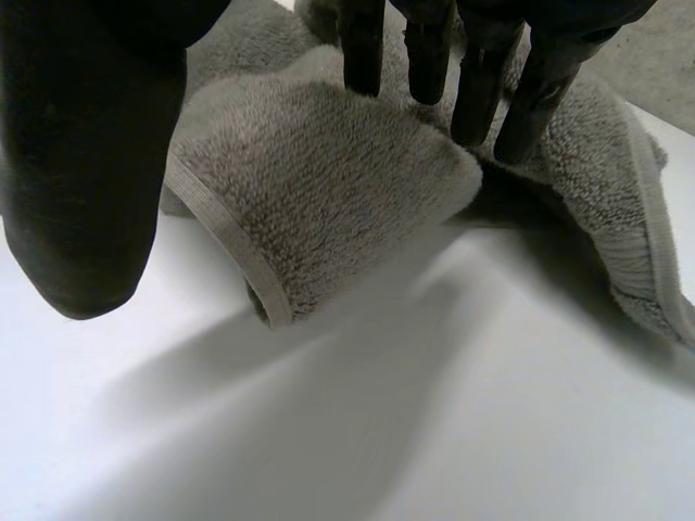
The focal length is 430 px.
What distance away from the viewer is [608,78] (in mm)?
626

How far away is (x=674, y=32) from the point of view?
558 millimetres

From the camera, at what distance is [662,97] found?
1.936 ft
